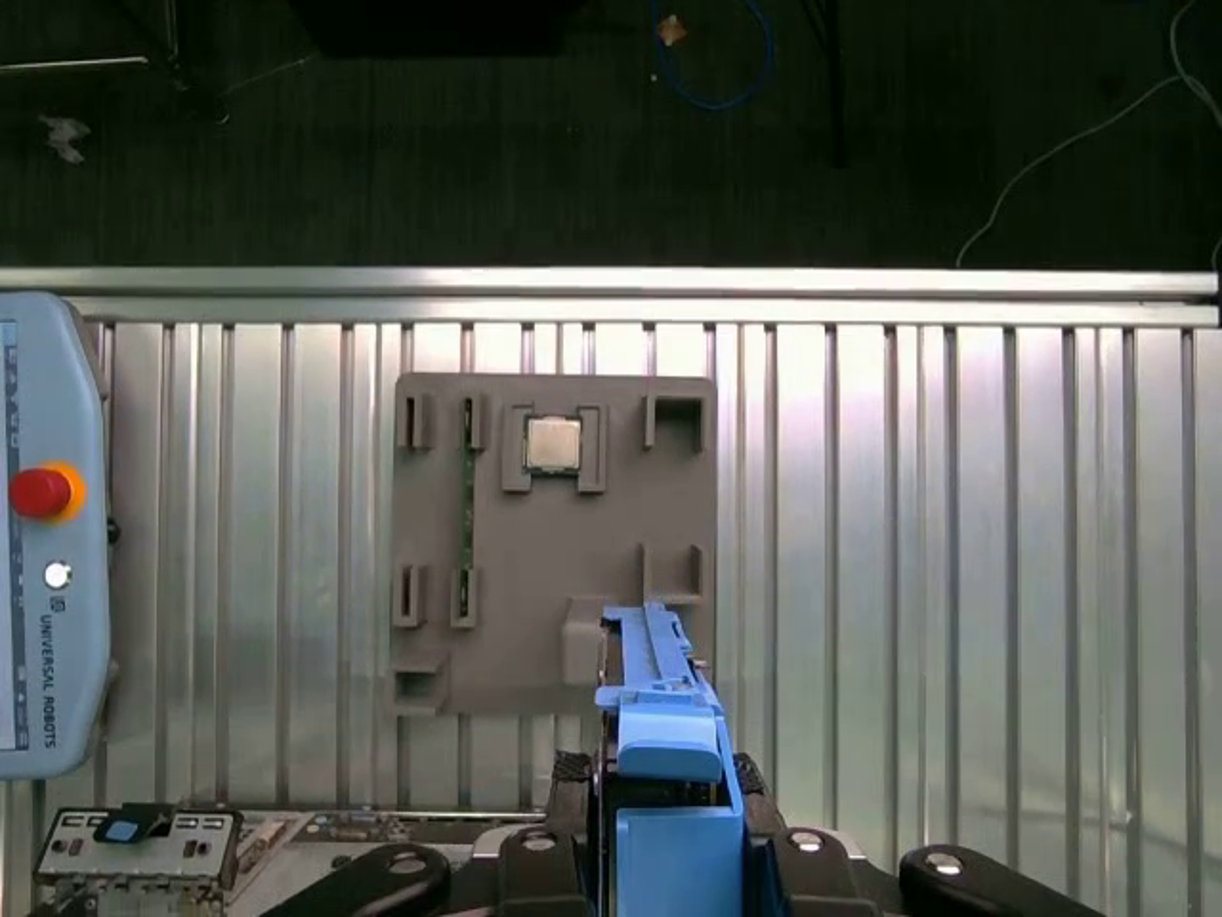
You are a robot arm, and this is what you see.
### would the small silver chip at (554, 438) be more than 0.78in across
yes

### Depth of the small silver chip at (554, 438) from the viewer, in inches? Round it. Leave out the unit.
19

